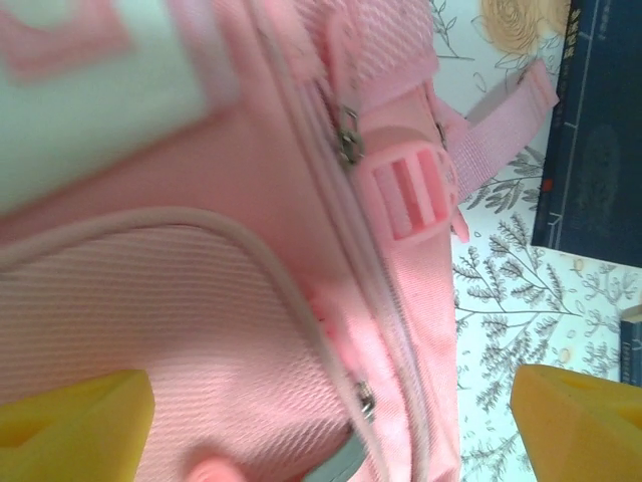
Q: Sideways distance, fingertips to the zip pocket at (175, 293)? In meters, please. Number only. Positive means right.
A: -0.039
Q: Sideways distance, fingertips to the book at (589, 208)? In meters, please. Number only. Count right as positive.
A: 0.148
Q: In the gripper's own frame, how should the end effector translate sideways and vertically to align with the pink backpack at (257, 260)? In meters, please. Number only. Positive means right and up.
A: -0.020, 0.022
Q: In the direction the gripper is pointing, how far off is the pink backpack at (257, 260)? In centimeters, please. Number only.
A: 2.1
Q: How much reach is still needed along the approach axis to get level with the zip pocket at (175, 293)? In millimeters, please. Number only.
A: 11
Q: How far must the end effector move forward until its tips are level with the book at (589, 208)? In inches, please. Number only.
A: 5.4
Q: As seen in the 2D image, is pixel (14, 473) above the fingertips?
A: no
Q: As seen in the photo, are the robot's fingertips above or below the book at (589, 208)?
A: below
